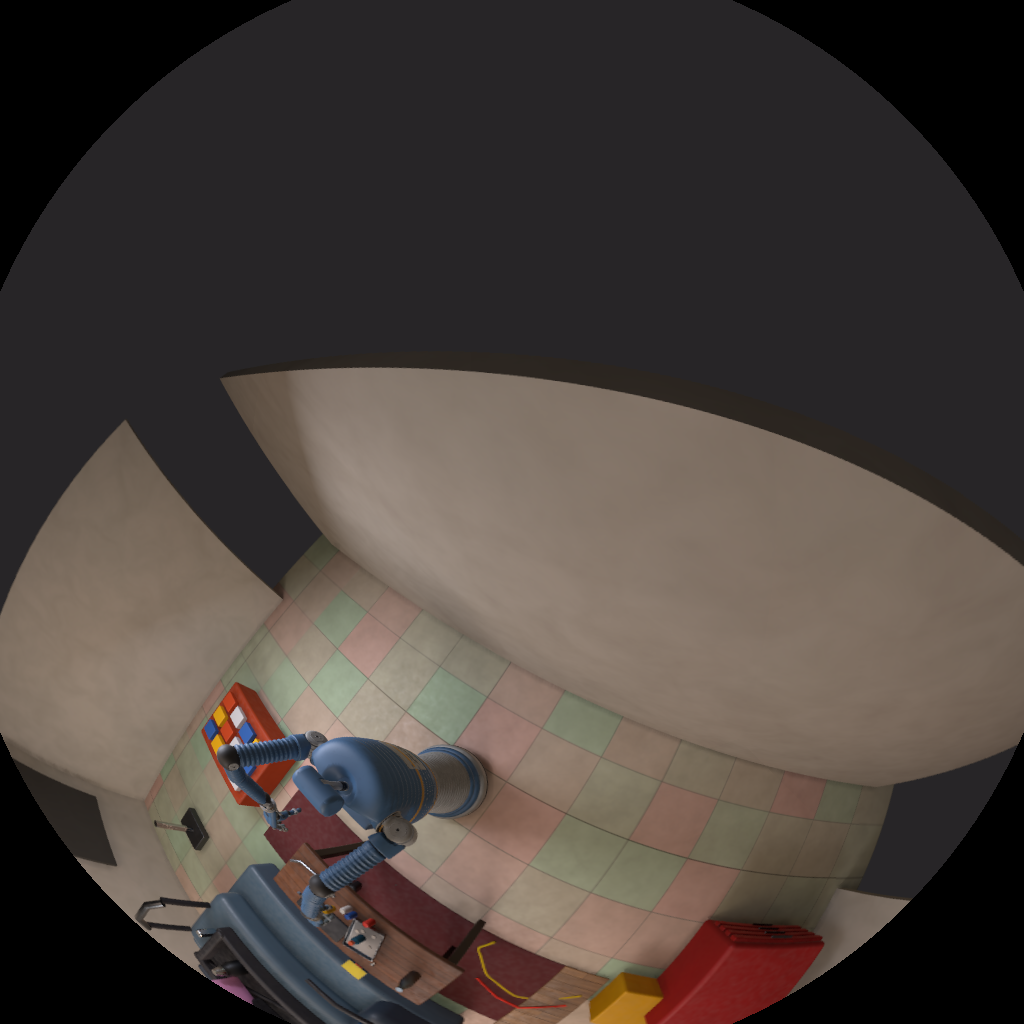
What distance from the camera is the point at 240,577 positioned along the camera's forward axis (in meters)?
2.742

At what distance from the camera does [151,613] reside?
1.806 m

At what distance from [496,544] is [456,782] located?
5.366 feet

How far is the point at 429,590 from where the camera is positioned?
7.313 ft

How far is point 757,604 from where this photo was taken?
62.1 centimetres

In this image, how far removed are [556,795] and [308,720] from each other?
2.262 metres

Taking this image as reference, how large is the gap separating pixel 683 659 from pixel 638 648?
0.588 ft

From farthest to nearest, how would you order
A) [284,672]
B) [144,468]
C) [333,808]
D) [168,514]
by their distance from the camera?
[284,672]
[168,514]
[144,468]
[333,808]

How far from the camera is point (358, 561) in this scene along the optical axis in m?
3.326

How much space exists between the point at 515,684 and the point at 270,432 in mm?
2684

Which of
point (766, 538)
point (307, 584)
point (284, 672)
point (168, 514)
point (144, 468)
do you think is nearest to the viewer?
point (766, 538)

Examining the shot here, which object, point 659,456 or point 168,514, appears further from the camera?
point 168,514

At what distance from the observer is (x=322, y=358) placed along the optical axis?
1066mm

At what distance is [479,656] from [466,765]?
0.956 m

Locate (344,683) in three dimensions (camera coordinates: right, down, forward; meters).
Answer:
(-1.539, 1.575, 2.544)

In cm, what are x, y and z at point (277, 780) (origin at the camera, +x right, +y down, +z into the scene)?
(-211.1, 241.7, 179.4)

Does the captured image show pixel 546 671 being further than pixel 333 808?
Yes

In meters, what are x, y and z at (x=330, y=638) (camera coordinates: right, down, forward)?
(-1.831, 1.276, 2.884)

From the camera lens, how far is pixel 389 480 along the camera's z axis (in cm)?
125.8

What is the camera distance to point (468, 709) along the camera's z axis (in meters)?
2.308

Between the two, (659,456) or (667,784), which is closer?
(659,456)

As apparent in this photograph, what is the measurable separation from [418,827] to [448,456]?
2.660 metres

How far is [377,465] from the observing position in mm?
1224
